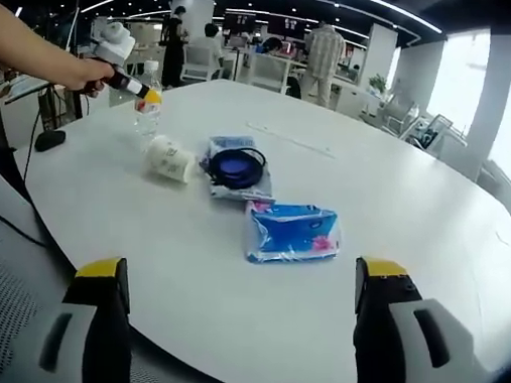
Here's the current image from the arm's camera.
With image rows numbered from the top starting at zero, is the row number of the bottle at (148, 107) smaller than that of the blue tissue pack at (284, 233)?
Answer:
yes
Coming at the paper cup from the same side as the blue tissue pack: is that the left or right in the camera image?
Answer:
right
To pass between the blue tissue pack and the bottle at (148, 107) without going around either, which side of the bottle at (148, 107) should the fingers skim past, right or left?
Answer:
right
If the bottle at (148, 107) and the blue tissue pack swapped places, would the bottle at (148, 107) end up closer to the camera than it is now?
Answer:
yes
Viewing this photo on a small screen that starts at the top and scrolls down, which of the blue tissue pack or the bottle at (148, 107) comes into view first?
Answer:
the bottle
